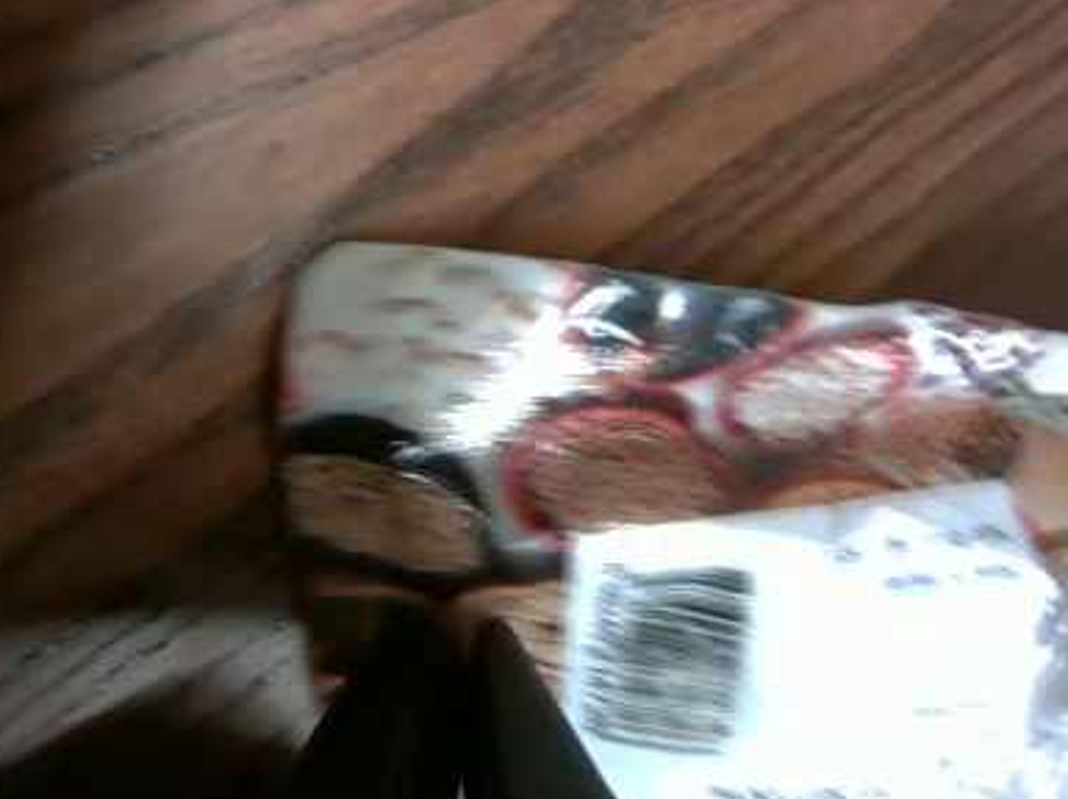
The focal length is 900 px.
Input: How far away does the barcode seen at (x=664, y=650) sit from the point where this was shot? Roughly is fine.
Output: 10 cm.
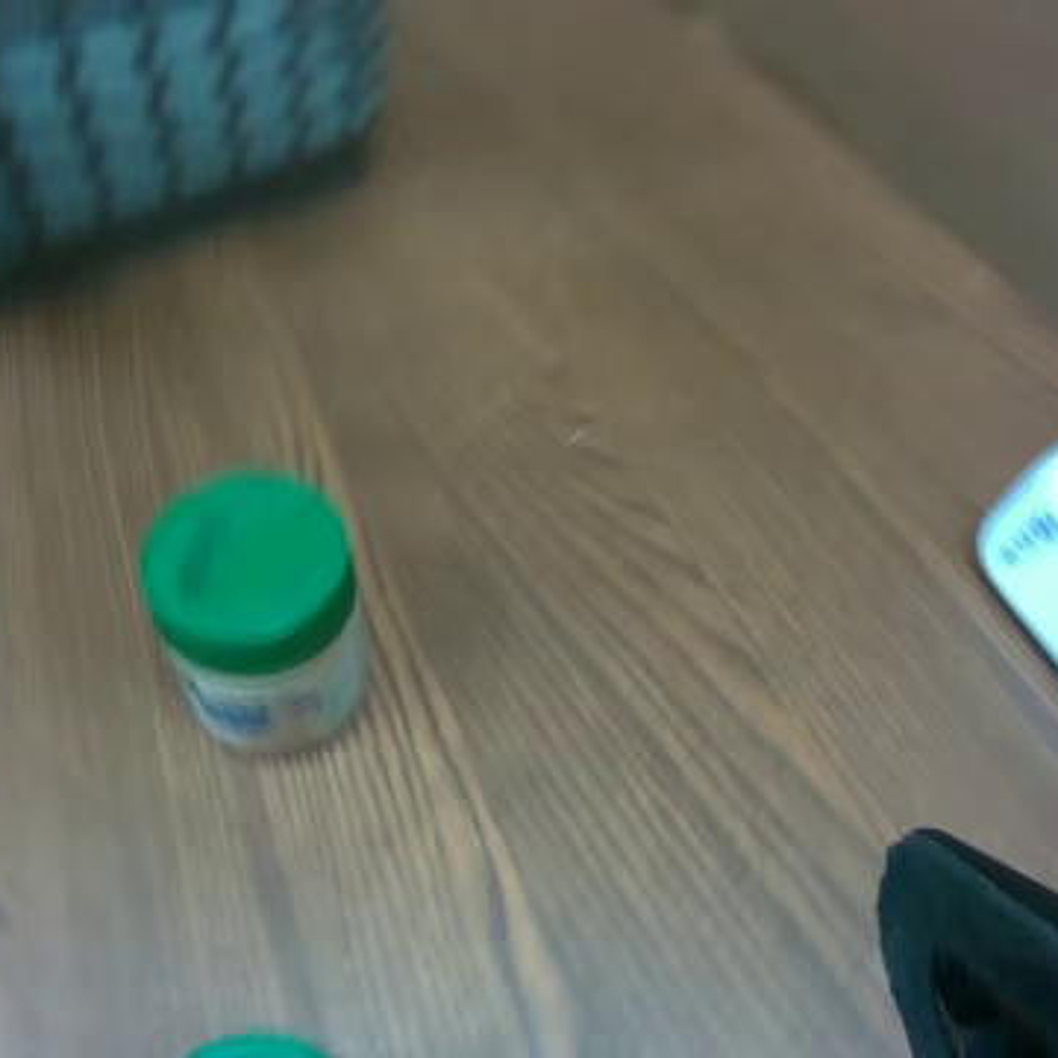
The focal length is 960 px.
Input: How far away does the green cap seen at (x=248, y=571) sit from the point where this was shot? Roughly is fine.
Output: 29 cm.
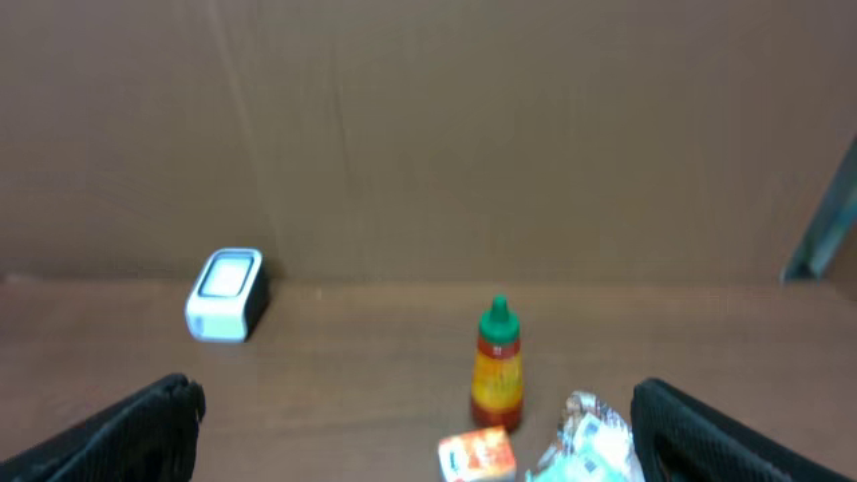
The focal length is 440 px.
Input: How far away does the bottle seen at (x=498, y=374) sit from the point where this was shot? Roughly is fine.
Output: 44 cm.
